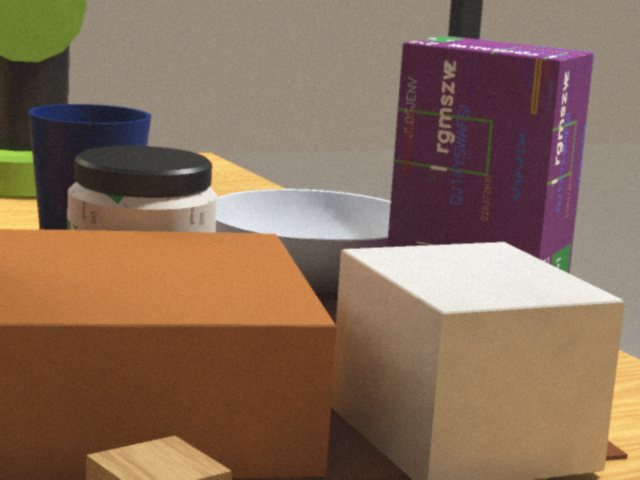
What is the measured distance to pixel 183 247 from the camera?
27.83 inches

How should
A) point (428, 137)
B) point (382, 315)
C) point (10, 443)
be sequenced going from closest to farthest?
point (10, 443) < point (382, 315) < point (428, 137)

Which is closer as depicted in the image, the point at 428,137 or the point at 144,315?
the point at 144,315

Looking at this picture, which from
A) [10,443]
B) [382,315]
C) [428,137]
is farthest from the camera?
[428,137]

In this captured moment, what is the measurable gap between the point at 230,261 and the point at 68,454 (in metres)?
0.142

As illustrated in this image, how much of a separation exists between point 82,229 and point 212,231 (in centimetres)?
7.2

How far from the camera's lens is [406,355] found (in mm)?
616

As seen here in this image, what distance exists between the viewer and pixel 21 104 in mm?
1117

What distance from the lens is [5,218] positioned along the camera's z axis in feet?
3.442

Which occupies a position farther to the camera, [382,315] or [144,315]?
[382,315]

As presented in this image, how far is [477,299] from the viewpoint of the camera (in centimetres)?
60.6

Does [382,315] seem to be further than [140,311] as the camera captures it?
Yes

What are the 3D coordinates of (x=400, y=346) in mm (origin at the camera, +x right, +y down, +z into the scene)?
(36, 48, 621)

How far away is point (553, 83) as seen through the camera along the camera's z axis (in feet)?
2.494

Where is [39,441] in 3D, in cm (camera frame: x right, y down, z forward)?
(-11.8, 8.5, 58.3)

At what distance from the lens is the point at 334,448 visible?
2.121ft

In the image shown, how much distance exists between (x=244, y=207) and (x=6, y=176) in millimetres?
243

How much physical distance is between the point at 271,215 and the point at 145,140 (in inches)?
5.91

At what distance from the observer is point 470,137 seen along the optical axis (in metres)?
0.789

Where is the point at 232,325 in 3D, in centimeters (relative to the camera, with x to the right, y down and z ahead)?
(-3.7, 3.6, 58.7)

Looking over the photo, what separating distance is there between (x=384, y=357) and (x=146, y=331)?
0.387 feet

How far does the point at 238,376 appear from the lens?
23.33 inches

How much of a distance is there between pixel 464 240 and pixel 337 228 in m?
0.192
